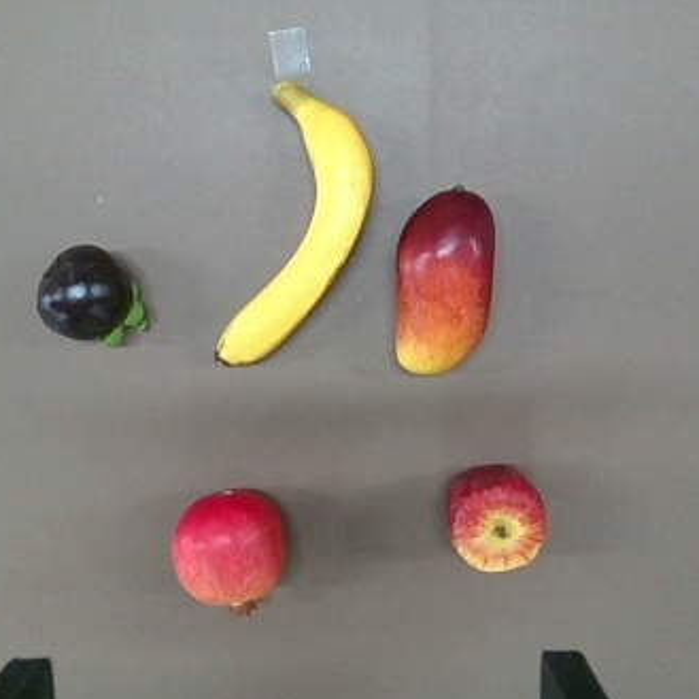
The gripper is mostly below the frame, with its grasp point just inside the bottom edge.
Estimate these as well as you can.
**Tell me whether the jaws would still fall short of the long yellow banana at pixel <341, 160> once pushed 6 inches along their axis.**
Yep.

**The gripper needs to line up with the small red-and-yellow apple at pixel <498, 513>; what side-to-side move does that take? (in inches) Use a full sentence.**
The arm's lateral step to align the jaws with the small red-and-yellow apple at pixel <498, 513> is 4.0 inches to the right.

**up or down in the picture so the gripper points at the long yellow banana at pixel <341, 160>
Use a full sentence.**
To face the long yellow banana at pixel <341, 160> head-on, the arm should shift in its camera frame up.

